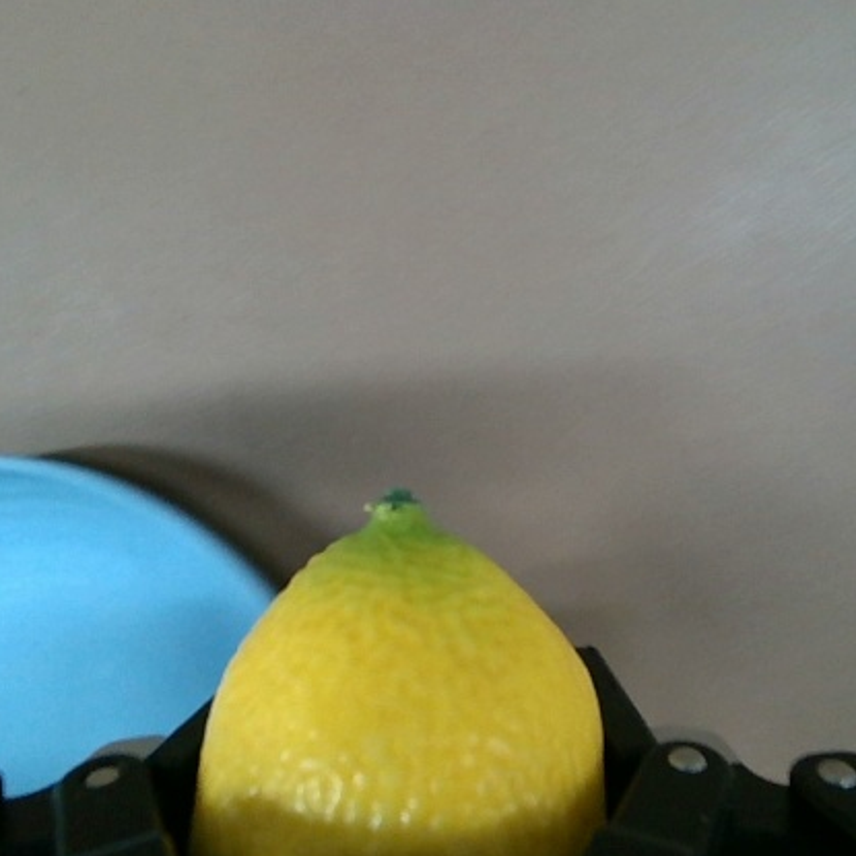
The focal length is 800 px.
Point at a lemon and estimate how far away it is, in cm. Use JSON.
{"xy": [405, 720], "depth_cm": 9.8}
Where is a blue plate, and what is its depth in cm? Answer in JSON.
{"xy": [25, 615], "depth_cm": 23.2}
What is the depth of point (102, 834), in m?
0.093
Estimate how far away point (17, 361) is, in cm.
23.0
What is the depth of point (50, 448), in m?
0.232
